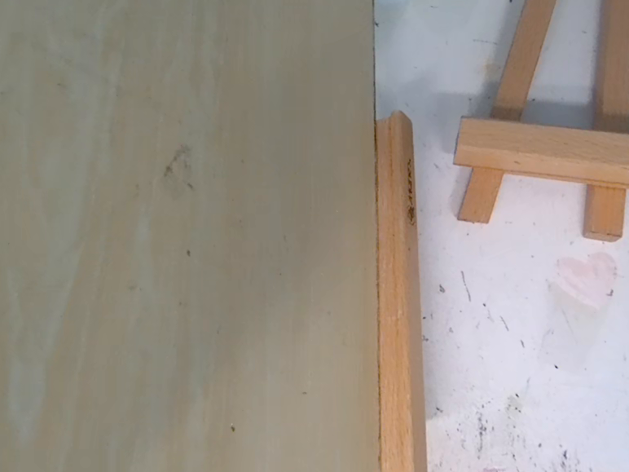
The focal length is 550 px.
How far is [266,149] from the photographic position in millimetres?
226

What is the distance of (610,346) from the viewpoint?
333 mm

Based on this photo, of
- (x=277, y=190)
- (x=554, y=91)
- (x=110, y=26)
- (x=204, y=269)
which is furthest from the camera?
(x=554, y=91)

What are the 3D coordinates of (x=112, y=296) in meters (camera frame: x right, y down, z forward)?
(-0.056, 0.016, 0.151)

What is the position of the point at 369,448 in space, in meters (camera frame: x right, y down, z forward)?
(0.029, 0.105, 0.286)

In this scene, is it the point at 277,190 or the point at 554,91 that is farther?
the point at 554,91

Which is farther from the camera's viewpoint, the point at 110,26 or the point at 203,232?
the point at 203,232

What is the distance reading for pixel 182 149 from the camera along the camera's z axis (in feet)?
0.594

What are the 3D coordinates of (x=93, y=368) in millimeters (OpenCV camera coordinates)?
(-58, 33, 143)

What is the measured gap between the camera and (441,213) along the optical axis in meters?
0.366

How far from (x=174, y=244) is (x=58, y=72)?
0.186ft

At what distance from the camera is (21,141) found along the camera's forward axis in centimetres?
13.2

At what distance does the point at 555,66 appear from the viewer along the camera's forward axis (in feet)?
1.253

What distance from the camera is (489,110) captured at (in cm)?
38.0

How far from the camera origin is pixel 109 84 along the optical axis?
6.19 inches

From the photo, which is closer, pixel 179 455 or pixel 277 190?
pixel 179 455

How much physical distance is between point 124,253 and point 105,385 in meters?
0.034

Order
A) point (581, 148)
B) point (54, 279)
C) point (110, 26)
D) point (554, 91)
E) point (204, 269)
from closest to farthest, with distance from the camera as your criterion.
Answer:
1. point (54, 279)
2. point (110, 26)
3. point (204, 269)
4. point (581, 148)
5. point (554, 91)

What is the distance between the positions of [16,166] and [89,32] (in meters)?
0.044

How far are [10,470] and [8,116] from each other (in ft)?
0.248

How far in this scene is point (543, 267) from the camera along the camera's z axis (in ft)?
1.146

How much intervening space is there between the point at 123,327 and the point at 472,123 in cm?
24.4

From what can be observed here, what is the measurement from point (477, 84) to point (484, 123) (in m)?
0.070
